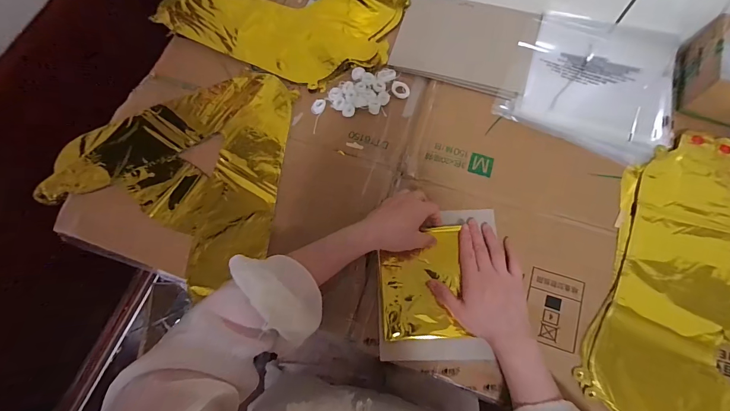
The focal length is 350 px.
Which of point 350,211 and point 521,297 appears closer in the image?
point 521,297

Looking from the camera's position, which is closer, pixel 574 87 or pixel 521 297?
pixel 521 297

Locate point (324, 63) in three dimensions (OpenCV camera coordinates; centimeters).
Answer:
(-6.9, -24.0, 58.5)

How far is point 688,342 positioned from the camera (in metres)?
0.421

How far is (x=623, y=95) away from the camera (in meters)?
0.523

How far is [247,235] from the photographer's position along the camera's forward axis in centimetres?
50.3

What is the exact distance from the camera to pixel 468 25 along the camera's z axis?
2.045ft

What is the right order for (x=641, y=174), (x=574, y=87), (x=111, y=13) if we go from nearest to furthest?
(x=641, y=174)
(x=574, y=87)
(x=111, y=13)

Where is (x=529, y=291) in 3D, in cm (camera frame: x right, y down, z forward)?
(21.7, 11.4, 45.5)

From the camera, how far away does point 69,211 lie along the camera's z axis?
546 mm

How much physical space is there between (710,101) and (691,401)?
0.400 metres

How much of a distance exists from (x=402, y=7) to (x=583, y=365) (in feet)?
2.000

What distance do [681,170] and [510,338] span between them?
1.155 feet

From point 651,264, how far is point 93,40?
1.209 m

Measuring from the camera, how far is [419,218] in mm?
431

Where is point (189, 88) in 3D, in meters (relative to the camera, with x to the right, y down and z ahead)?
(-0.310, -0.206, 0.612)

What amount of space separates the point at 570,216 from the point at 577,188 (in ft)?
0.149

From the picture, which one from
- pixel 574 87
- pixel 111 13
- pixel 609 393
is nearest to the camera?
pixel 609 393

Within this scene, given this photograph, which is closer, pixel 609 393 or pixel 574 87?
pixel 609 393

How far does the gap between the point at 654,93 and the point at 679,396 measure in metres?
0.407

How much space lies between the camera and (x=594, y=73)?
0.546m

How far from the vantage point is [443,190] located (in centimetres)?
50.9

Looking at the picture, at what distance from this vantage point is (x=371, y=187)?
51.7cm
